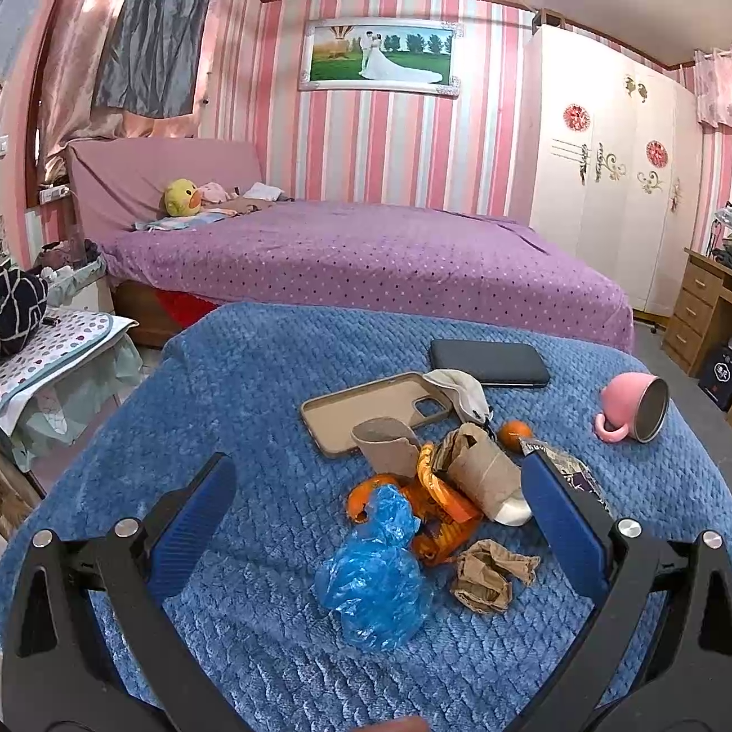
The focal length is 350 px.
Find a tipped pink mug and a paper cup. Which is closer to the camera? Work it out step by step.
Tipped pink mug: pixel (633, 409), depth ≈ 30.1 cm
Paper cup: pixel (385, 445), depth ≈ 25.1 cm
Compare the depths: 25.1 < 30.1
Answer: paper cup
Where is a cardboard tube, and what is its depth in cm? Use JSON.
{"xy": [481, 473], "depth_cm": 23.8}
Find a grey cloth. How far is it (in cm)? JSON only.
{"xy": [464, 389], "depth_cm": 34.8}
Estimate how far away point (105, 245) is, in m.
1.07
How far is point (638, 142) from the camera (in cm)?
162.3
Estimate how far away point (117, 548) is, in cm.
5.3
